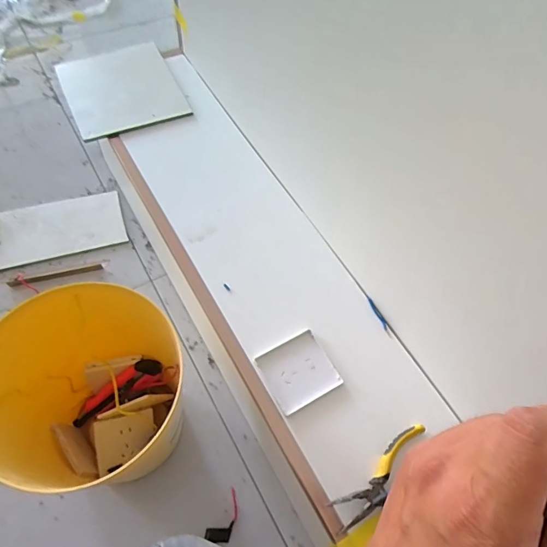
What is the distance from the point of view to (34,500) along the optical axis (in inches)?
24.81

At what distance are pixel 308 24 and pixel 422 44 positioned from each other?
0.664 ft

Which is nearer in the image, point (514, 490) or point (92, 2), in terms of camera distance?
point (514, 490)

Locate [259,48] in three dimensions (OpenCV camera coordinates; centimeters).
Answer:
(-2.5, -39.4, 74.8)

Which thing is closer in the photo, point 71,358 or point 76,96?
point 71,358

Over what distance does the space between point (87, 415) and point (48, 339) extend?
0.619ft

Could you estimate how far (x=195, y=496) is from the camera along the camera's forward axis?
0.660m

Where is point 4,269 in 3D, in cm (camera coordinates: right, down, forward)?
(-51.4, -0.7, 81.6)

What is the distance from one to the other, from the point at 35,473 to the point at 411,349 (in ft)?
1.649

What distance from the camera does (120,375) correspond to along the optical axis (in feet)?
2.111

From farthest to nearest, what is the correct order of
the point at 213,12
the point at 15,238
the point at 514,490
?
the point at 15,238
the point at 213,12
the point at 514,490

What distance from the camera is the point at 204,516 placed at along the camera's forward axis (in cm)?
64.5

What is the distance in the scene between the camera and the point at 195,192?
71.1 centimetres

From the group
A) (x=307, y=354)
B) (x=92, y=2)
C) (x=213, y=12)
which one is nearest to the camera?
(x=307, y=354)

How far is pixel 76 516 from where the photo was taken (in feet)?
2.090

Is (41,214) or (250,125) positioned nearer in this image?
(250,125)

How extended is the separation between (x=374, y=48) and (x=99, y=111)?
497 millimetres

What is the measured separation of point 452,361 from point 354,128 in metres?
0.457

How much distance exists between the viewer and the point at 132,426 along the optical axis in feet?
2.147

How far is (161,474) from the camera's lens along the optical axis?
2.209ft

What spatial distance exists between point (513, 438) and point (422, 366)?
0.419m

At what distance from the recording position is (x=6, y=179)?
91.6 centimetres

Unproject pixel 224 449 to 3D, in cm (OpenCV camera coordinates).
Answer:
(-7.9, 28.6, 69.4)
